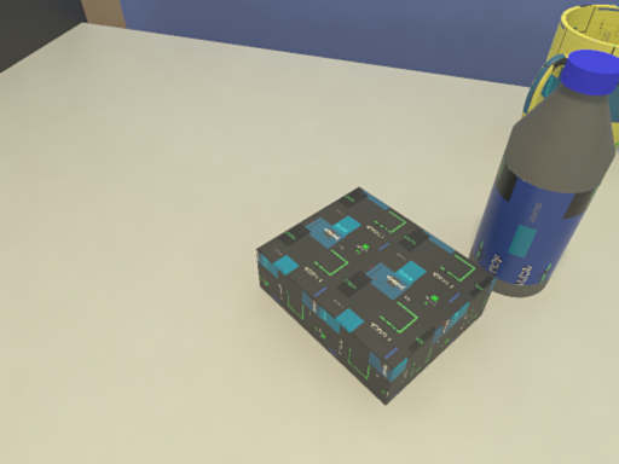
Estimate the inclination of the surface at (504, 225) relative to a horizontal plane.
around 90 deg
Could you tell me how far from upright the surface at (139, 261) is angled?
around 90 deg
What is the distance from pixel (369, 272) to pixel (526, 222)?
around 4.3 inches
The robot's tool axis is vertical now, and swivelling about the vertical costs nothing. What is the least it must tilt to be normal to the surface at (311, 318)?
around 90 deg
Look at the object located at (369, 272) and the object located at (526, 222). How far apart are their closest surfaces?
around 1.0 inches
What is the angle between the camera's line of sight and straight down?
around 45 deg
